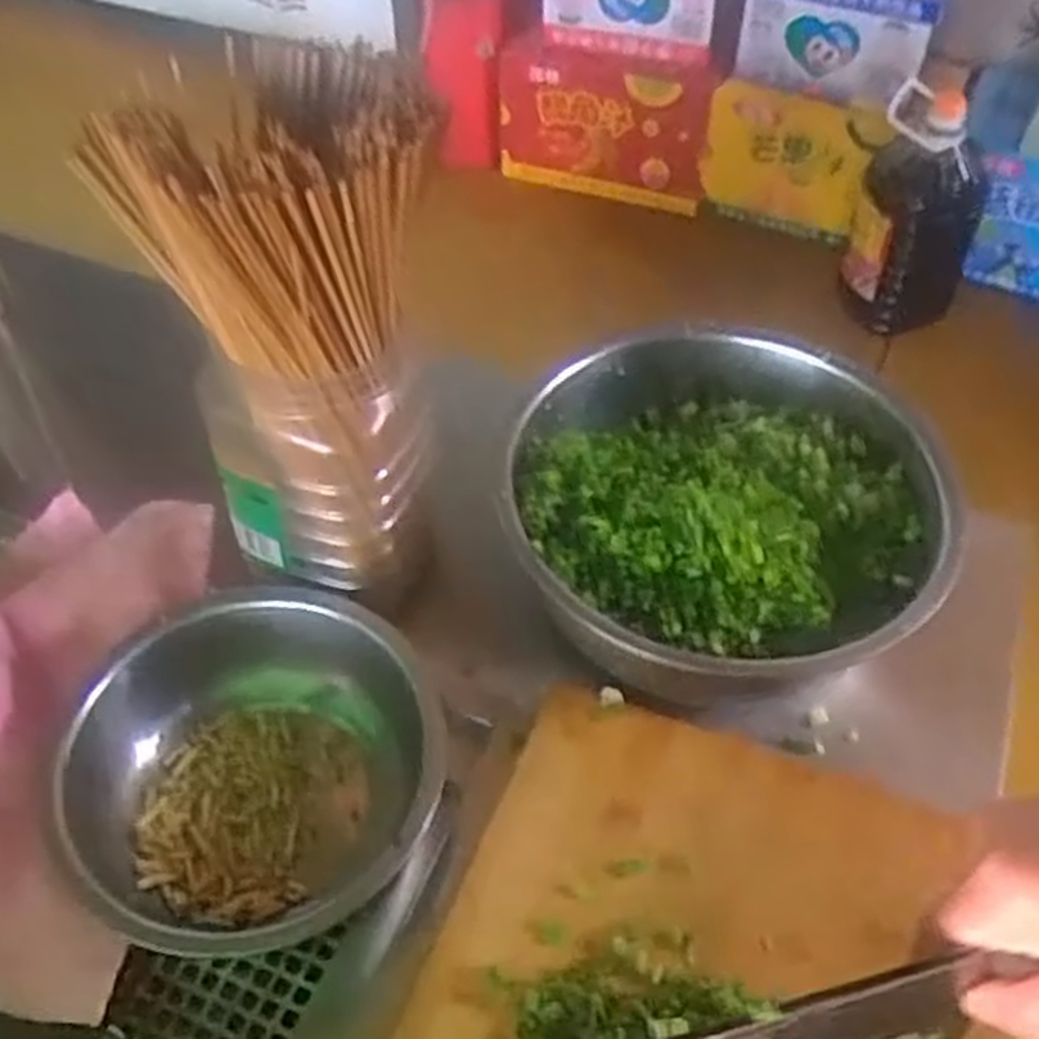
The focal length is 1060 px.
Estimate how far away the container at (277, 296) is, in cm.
50.2
